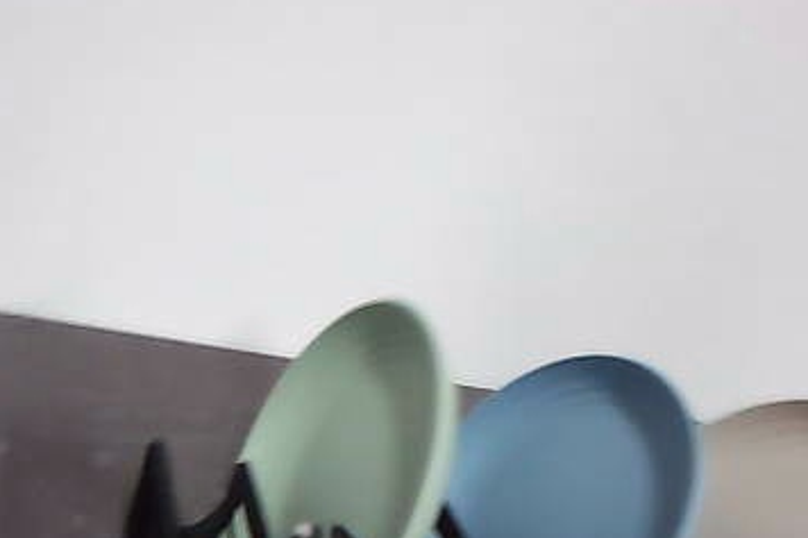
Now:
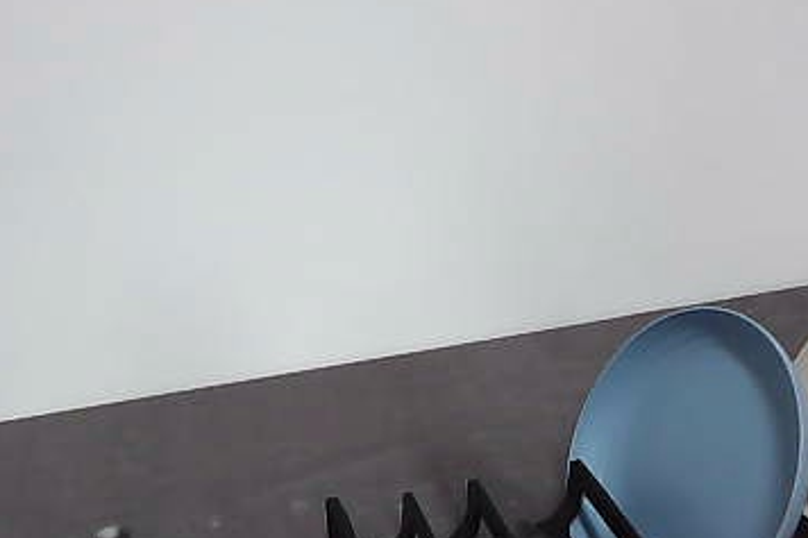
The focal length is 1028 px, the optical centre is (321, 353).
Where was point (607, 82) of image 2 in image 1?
[545, 147]
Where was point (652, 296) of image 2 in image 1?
hidden
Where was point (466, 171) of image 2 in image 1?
[384, 185]
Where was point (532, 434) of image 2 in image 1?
hidden
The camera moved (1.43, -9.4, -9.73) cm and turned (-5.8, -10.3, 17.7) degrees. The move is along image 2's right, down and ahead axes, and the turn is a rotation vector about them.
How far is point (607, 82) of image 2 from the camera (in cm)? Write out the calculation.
Same point in image 1: (545, 147)
Lens distortion: small
Without the rotation = (545, 147) rotated by (5.8, 10.3, -17.7) degrees = (657, -70)
Shift in y = -70 - 82 = -152 px
Pixels from centre = -70 - 353 = -423 px
Depth = (focal length × move down - pixels from centre × move ahead) / shift = (1028 × (-9.4) - (-423) × (-9.73)) / (-152) = (-9663.2 - 4115.79) / (-152) = -13778.99 / (-152) = 90.7 cm
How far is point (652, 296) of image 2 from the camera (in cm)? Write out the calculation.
Same point in image 1: hidden, so can't triangulate
Depth by eye ≈ 101.6 cm
